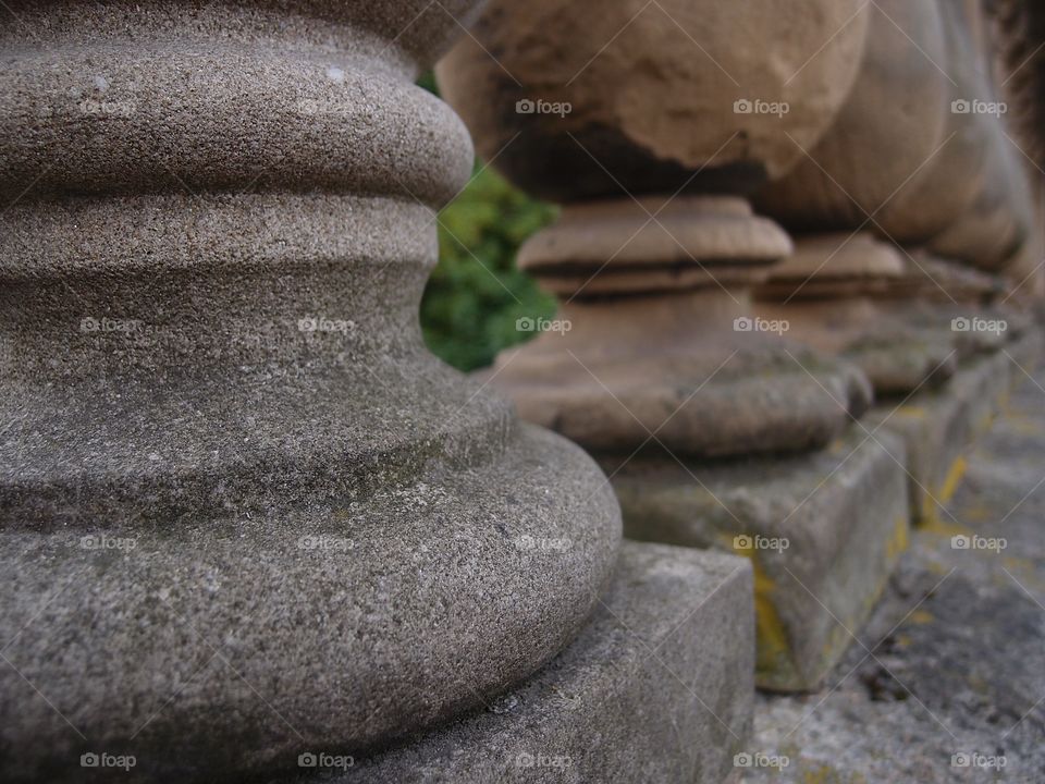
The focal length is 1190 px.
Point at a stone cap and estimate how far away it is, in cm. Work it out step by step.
Position in the image: (654, 246)
Edges: (519, 255), (787, 237)
Size in the image = sqrt((787 - 519)^2 + (255 - 237)^2) = 269 px
True size ≈ 14.6 cm
Depth = focal length * true size / size in the image = 1190 * 14.6 / 269 = 64.6 cm
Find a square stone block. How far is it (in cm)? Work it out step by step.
Position in the image: (786, 538)
Edges: (603, 462), (886, 579)
Size in the image = sqrt((886 - 603)^2 + (579 - 462)^2) = 306 px
True size ≈ 15.1 cm
Depth = focal length * true size / size in the image = 1190 * 15.1 / 306 = 58.7 cm
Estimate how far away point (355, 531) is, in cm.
39.4
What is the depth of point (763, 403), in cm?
60.3
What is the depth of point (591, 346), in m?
0.660
